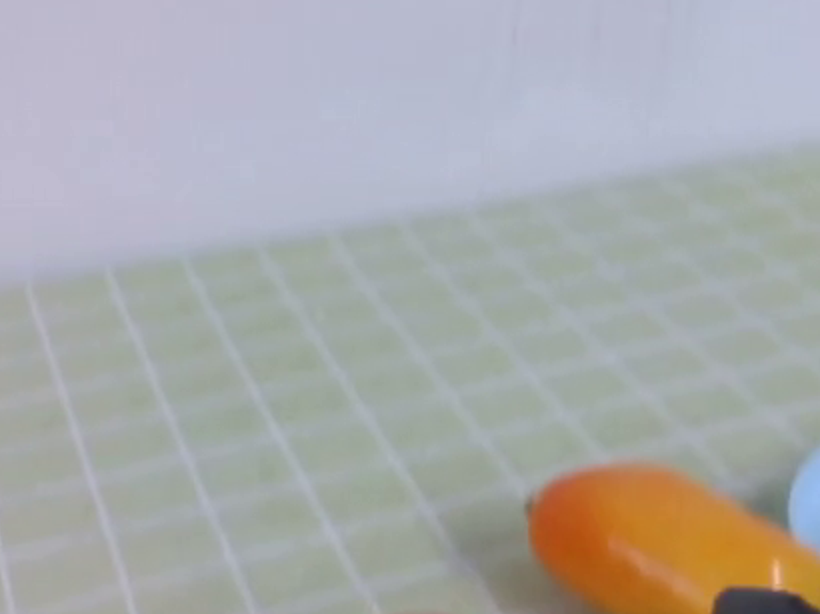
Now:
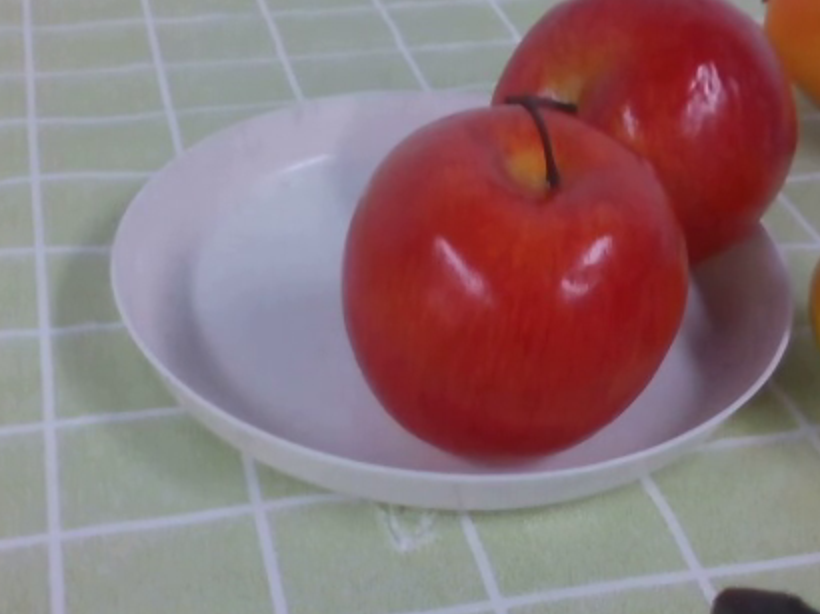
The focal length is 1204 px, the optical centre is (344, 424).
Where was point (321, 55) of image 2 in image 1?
[159, 577]
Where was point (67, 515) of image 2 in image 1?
out of view
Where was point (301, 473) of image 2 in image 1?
out of view
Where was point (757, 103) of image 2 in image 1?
out of view
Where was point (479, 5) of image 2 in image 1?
[293, 490]
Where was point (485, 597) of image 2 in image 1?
out of view
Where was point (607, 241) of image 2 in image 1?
out of view
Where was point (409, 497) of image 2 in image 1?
out of view
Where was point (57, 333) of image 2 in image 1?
out of view
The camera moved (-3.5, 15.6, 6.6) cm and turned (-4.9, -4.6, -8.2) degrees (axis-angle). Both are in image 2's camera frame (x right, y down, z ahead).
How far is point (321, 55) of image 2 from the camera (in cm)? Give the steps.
In image 1: (159, 577)
Lens distortion: small
With the camera's turn undone = (159, 577) rotated by (4.9, 4.6, 8.2) degrees = (245, 452)
Disparity in y = 452 − 55 = 397 px
Pixels from centre = 452 − 424 = 28 px
Depth = (focal length × move down − pixels from centre × move ahead) / disparity = (1204 × 15.6 − 28 × 6.6) / 397 = (18782.4 − 184.8) / 397 = 18597.6 / 397 = 46.8 cm
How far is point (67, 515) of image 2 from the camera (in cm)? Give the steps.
In image 1: out of view, so can't triangulate
Estimated depth ≈ 29.1 cm
